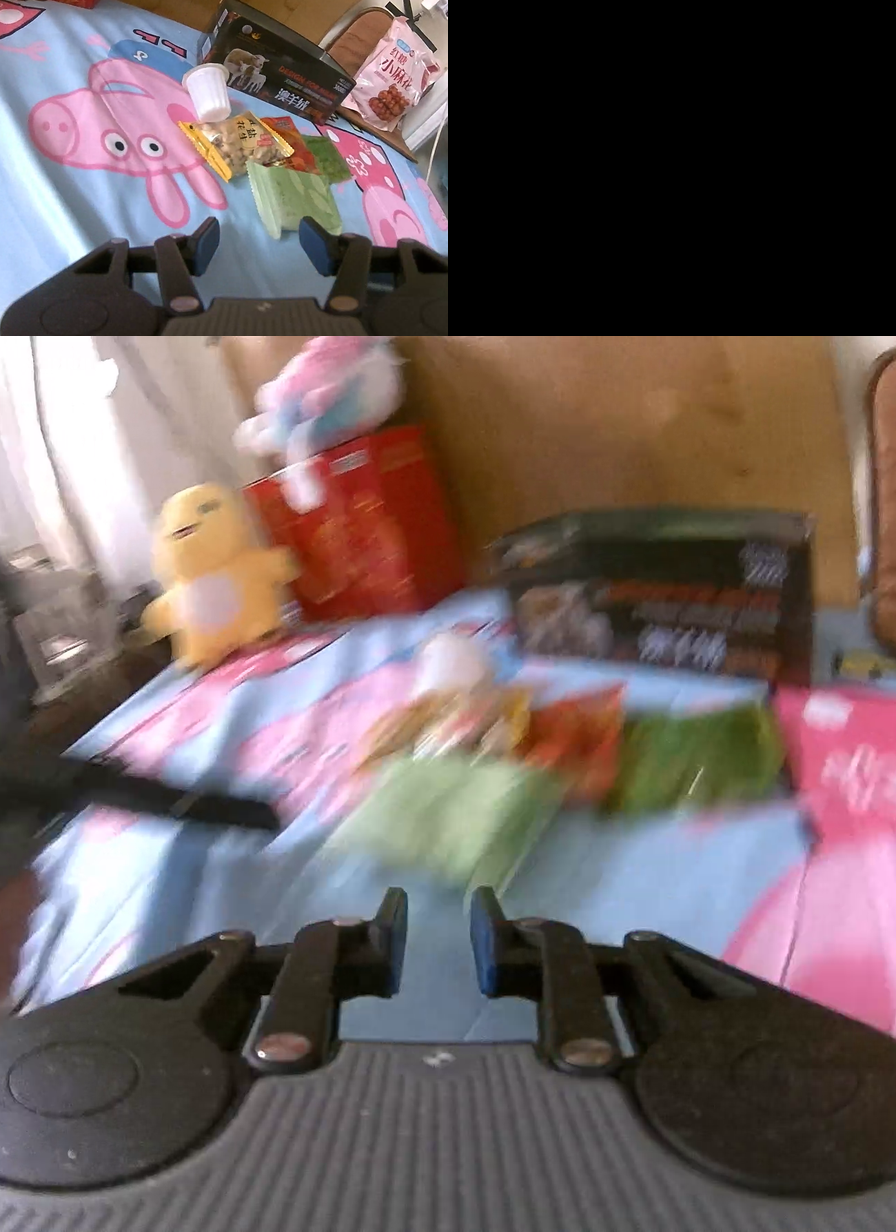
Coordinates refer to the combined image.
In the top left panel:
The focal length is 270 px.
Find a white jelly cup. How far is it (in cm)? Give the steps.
Location: (208, 93)
Opposite edges: (189, 94), (228, 92)
Apparent size = sqrt((228 - 189)^2 + (94 - 92)^2) = 39 px
Actual size ≈ 3.5 cm
Depth = focal length * actual size / apparent size = 270 * 3.5 / 39 = 24.2 cm
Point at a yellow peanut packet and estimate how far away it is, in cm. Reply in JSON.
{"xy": [236, 143], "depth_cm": 20.9}
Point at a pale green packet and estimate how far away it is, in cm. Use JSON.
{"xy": [294, 201], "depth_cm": 20.2}
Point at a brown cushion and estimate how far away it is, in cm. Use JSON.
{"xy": [359, 35], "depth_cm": 49.9}
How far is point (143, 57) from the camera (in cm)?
25.0
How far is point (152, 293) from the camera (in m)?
0.116
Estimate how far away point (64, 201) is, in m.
0.117
